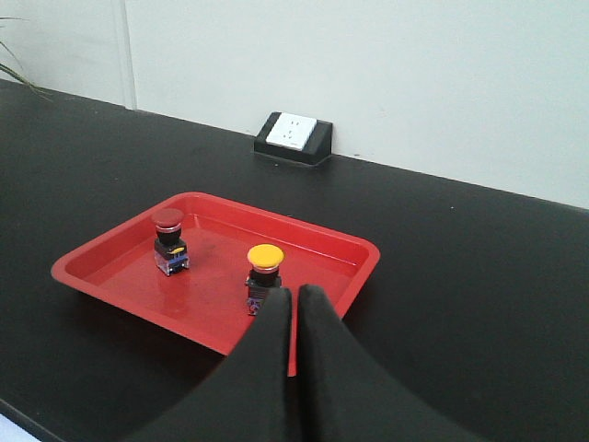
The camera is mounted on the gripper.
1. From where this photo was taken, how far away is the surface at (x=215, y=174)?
~0.862 metres
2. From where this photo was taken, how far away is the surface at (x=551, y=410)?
~0.421 metres
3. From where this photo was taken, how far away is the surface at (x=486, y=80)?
~0.796 metres
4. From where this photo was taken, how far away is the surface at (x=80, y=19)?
~1.193 metres
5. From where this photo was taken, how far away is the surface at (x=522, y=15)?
~0.732 metres
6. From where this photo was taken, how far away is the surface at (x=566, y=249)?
~0.681 metres
